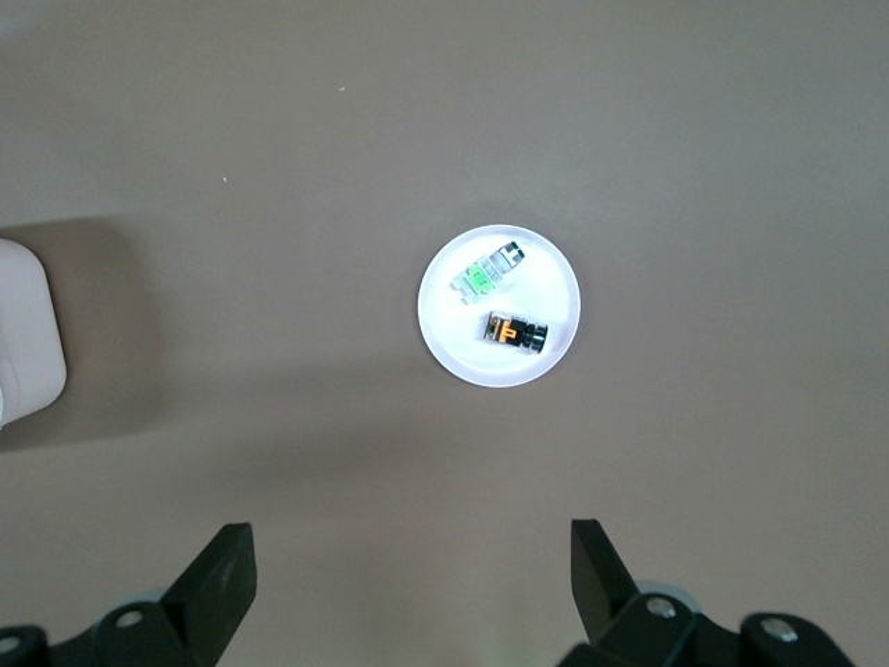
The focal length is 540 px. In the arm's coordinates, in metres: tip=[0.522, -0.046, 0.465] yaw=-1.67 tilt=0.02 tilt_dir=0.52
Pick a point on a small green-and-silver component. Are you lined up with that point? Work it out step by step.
Small green-and-silver component: at (482, 277)
Spot straight below the gripper: (439, 348)
Error right in the image ≈ 0.048 m
Error up in the image ≈ 0.081 m
Image right, in the arm's axes = (cos(yaw), sin(yaw)) = (cos(-1.67), sin(-1.67)) = (-0.099, -0.995)
Image up, in the arm's axes = (-sin(yaw), cos(yaw)) = (0.995, -0.099)
Move = error right × image right + error up × image up = 0.048 × (-0.099, -0.995) + 0.081 × (0.995, -0.099) = (0.076, -0.056) m
Goal = tip + move = (0.522, -0.046) + (0.076, -0.056) = (0.598, -0.102) m
Length of the move = √(0.076² + (-0.056)²) = 0.094 m
Lined up (within 0.02 m)? 0.094 ≥ 0.02, so no
